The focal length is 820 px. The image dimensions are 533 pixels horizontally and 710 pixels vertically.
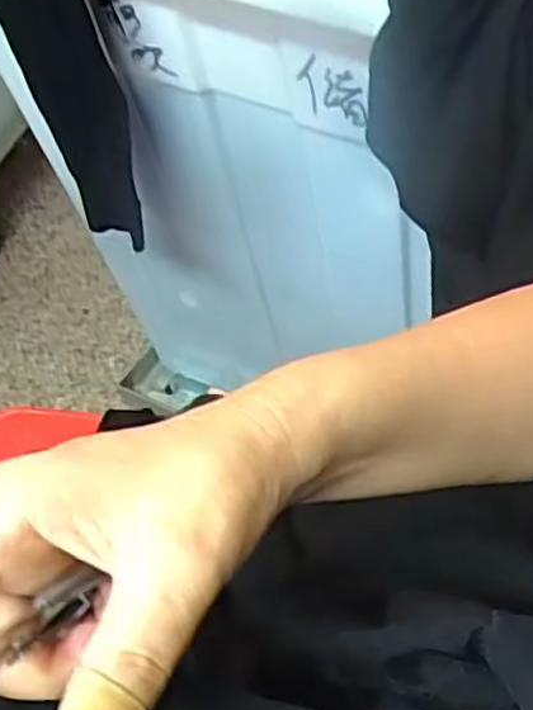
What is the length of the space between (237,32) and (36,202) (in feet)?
3.979

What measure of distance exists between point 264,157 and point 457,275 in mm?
282

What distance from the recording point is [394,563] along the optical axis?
1.043ft

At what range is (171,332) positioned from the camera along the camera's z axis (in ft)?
3.614

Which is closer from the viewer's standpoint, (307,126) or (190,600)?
(190,600)

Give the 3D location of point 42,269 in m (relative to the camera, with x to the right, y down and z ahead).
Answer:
(-0.410, -0.149, 1.643)

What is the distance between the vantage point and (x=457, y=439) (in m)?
0.309

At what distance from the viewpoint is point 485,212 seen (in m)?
0.472

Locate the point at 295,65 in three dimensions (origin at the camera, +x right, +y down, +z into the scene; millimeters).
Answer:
(24, -203, 630)

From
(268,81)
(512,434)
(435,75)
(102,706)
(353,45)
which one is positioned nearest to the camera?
(102,706)

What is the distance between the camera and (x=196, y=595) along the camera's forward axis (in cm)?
20.9

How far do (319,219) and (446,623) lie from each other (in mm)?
542

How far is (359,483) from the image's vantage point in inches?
11.75

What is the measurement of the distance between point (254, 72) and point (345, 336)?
28.8 centimetres

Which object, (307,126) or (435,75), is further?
(307,126)

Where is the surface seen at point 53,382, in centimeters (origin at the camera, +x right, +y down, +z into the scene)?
(-35.3, 5.3, 144.7)

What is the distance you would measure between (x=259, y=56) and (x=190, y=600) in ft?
1.729

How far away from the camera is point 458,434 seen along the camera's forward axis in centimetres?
30.7

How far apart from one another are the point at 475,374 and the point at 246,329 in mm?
739

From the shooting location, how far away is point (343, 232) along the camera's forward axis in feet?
2.439

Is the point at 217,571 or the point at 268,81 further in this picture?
the point at 268,81

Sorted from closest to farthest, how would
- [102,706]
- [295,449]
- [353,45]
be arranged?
[102,706] → [295,449] → [353,45]

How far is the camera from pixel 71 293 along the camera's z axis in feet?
5.235
